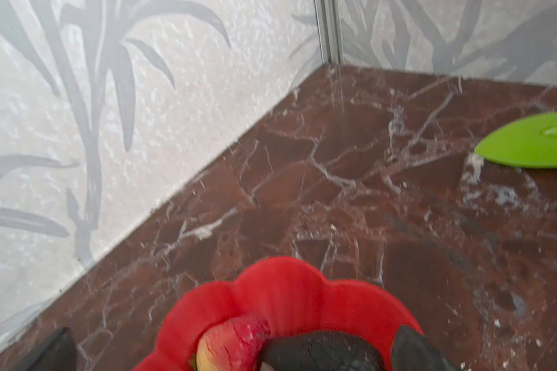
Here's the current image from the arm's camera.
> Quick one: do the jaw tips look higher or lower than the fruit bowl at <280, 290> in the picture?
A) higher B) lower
B
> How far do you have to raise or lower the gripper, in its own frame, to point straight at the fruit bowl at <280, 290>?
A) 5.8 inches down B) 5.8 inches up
A
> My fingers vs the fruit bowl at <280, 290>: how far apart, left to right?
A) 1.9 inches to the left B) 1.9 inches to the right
B
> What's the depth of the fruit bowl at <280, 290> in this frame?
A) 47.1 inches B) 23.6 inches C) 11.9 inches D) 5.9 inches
C
